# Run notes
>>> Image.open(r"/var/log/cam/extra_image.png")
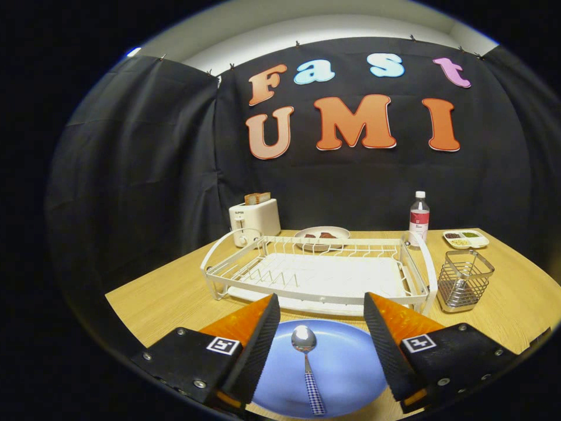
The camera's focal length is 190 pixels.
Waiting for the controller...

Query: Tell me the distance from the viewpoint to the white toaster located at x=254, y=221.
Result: Around 25.0 in.
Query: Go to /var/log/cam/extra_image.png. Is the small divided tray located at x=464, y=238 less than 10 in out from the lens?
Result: No
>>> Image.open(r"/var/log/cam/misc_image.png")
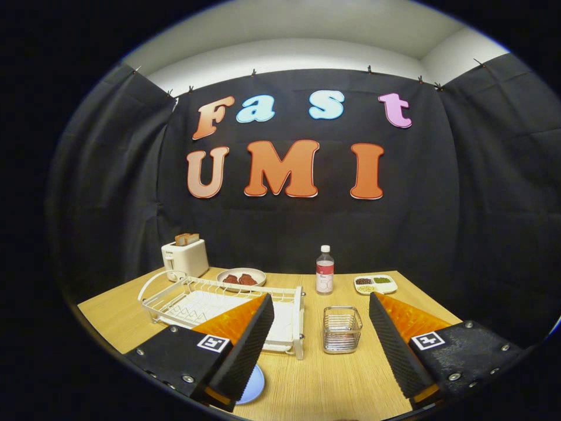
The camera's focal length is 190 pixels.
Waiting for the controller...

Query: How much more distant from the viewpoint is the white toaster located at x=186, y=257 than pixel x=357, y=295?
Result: by 4.4 in
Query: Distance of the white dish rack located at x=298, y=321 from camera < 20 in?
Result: Yes
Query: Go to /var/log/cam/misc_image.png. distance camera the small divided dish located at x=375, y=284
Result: About 22.7 in.
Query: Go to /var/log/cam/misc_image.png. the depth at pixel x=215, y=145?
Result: Approximately 38.6 in.
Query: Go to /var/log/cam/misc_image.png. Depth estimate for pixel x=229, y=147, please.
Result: It's roughly 37.7 in from the lens.
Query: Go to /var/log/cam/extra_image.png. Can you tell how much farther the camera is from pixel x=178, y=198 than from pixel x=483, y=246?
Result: Around 23.2 in deeper.
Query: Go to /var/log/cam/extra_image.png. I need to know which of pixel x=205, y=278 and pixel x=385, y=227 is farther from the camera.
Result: Pixel x=385, y=227 is further away.
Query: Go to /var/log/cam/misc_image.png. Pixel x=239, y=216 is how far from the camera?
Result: 37.1 in or so.
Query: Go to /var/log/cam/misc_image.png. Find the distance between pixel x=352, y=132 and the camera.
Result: I'd estimate 32.0 in.
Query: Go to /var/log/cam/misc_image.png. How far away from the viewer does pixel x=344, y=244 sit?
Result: Roughly 32.7 in from the viewpoint.
